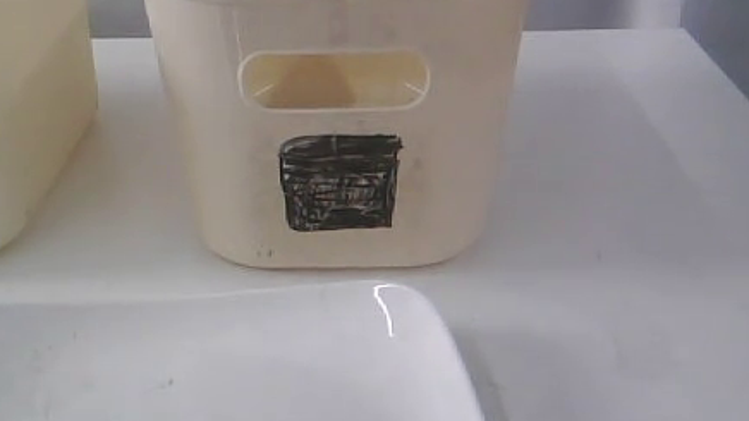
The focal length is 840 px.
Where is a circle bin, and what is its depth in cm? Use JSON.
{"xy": [339, 45], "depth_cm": 33.8}
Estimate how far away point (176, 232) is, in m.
0.487
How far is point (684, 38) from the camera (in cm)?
69.0
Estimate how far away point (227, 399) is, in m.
0.371
